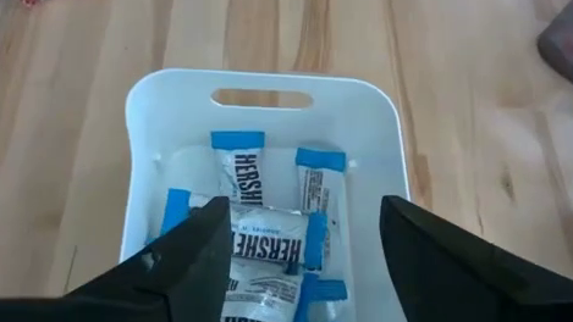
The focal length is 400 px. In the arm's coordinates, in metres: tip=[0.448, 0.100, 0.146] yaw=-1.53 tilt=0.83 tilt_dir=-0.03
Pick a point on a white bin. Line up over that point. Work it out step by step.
White bin: at (174, 116)
Where the gripper would land: (282, 278)
Gap right in the image ≈ -0.064 m
Gap up in the image ≈ 0.085 m
Image right, in the arm's axes = (cos(yaw), sin(yaw)) = (cos(-1.53), sin(-1.53)) = (0.041, -0.999)
Image up, in the arm's axes = (-sin(yaw), cos(yaw)) = (0.999, 0.041)
Move = gap right · image right + gap up · image up = -0.064 · (0.041, -0.999) + 0.085 · (0.999, 0.041) = (0.082, 0.067) m
New position = tip + move = (0.448, 0.100) + (0.082, 0.067) = (0.530, 0.167) m
Length of the move = √(0.082² + 0.067²) = 0.106 m
Already lined up (within 0.02 m)? 0.106 ≥ 0.02, so no
